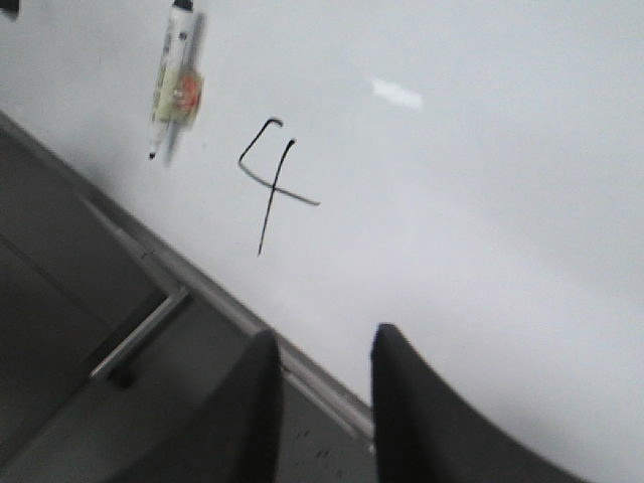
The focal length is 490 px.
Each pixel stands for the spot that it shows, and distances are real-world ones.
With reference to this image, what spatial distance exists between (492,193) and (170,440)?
219 millimetres

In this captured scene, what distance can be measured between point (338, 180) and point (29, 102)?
0.494 meters

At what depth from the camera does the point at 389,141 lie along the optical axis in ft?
0.957

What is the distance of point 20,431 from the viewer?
1285 mm

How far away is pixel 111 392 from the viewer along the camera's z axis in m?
1.381

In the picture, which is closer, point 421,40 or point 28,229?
point 421,40

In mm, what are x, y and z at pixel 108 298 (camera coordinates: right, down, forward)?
(-575, 177, 1308)

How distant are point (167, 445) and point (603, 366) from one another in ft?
0.738

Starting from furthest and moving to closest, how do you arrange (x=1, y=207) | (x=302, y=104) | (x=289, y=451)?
1. (x=289, y=451)
2. (x=1, y=207)
3. (x=302, y=104)

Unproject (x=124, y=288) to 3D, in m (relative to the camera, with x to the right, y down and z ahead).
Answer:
(-0.543, 0.154, 1.332)

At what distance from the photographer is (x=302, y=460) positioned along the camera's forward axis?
3.839 feet

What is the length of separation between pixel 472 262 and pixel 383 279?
6.0 centimetres

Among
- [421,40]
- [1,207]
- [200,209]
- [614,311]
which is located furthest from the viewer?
[1,207]

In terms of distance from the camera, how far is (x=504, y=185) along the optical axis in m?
0.251

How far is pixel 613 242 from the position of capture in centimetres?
22.3

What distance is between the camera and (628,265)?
0.722 feet

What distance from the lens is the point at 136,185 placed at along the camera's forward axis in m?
0.483

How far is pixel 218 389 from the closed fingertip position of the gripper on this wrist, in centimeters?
3.7

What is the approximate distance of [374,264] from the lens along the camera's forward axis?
0.311 m

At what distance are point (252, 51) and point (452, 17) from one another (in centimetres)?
15.7

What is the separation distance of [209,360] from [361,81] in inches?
48.29

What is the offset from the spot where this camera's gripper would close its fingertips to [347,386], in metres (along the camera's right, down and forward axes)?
(0.014, 0.075, 0.223)

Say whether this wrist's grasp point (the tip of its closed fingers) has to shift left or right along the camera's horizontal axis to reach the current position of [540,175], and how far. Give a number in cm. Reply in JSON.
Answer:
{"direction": "right", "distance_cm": 10.3}

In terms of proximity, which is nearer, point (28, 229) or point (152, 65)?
point (152, 65)

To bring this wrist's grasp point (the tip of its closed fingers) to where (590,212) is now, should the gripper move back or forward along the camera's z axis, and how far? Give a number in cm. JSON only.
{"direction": "forward", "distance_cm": 11.0}

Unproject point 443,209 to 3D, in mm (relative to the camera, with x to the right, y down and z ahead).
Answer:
(65, -12, 275)
